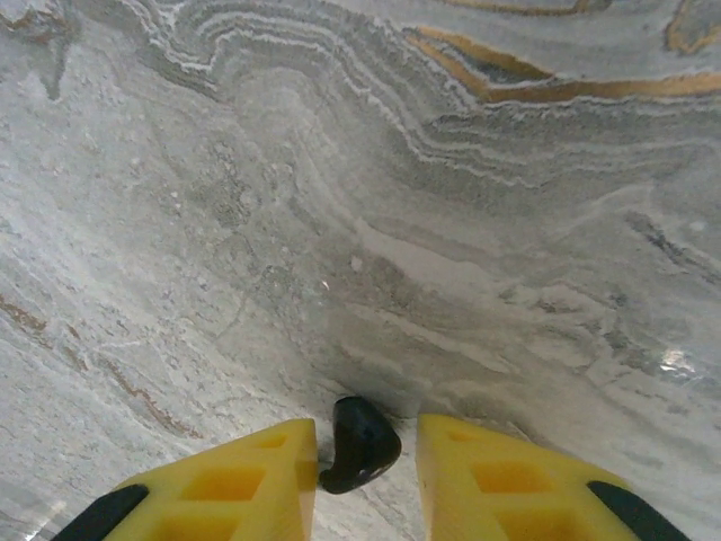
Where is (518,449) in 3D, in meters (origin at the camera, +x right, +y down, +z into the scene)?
(0.026, 0.030, 0.074)

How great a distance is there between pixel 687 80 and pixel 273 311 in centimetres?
7.9

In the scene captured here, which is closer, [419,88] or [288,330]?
[419,88]

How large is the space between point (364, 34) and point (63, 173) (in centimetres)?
7.7

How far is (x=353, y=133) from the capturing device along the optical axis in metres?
0.07

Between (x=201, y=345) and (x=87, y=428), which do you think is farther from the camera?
(x=87, y=428)

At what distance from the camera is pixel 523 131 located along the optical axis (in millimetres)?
65

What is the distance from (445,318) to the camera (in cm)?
8.1

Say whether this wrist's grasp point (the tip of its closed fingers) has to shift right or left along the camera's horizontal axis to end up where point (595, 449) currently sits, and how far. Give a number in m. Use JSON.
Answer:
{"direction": "right", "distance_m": 0.043}

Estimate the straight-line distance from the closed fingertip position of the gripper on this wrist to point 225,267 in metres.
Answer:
0.05

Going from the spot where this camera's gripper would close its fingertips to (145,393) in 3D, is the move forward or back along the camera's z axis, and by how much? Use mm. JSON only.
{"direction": "forward", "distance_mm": 27}

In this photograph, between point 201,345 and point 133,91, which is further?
point 201,345

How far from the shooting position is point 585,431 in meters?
0.08

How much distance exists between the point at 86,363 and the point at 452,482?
0.362 ft

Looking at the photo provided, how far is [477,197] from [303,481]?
5.9 cm

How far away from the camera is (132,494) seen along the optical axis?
62 mm

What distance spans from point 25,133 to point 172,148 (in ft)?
0.13

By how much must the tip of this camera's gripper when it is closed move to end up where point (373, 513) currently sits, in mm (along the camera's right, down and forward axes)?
(2, 25, 16)

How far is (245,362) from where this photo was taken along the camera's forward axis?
10.3 cm

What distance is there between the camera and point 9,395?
0.14 metres

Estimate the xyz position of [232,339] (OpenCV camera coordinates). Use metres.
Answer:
(-0.030, 0.016, 0.102)

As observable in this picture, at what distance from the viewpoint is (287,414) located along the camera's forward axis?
0.345ft

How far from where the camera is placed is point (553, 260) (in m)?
0.07

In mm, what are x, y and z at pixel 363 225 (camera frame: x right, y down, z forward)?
(0, -8, 80)

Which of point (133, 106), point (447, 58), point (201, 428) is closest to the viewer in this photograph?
point (447, 58)

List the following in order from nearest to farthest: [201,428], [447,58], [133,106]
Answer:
[447,58] → [133,106] → [201,428]

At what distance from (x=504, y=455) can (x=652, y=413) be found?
0.03 metres
